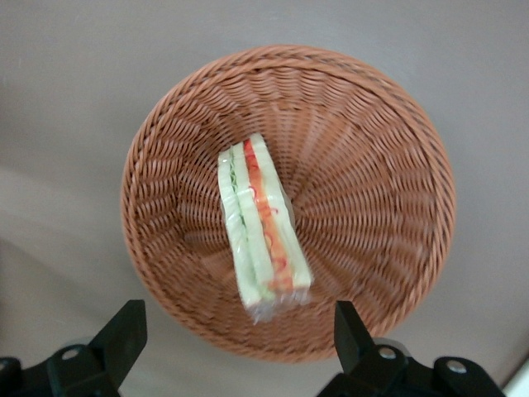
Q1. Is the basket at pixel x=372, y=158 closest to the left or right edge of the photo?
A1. right

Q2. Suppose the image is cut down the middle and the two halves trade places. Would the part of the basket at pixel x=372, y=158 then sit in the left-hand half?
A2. yes

